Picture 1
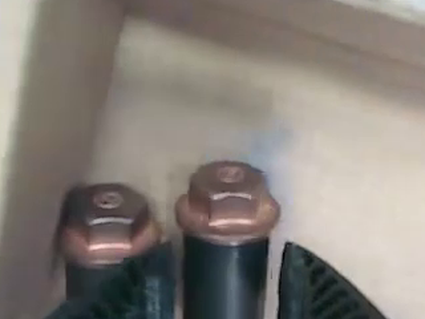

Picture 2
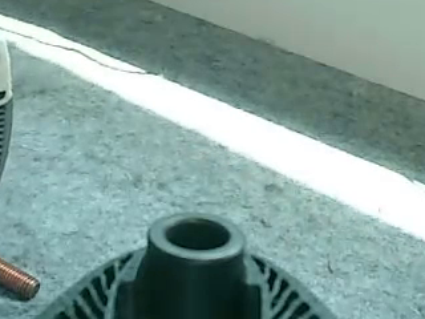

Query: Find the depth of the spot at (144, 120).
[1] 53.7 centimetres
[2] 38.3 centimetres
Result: 2
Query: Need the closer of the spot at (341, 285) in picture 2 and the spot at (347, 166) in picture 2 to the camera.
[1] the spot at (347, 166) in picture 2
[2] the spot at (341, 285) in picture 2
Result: 2
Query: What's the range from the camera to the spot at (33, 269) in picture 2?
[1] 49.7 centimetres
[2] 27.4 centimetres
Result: 2
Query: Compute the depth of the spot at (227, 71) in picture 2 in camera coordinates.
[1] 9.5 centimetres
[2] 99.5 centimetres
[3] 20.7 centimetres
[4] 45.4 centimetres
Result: 4
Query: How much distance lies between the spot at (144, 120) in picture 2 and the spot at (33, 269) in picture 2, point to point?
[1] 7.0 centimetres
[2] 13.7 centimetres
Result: 2
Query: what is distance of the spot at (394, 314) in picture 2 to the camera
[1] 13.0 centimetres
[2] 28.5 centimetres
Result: 2
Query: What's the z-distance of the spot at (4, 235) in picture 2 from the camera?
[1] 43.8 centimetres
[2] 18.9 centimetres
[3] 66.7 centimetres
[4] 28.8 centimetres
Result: 4
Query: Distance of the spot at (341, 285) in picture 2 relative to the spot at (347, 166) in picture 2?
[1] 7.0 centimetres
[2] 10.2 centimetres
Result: 2
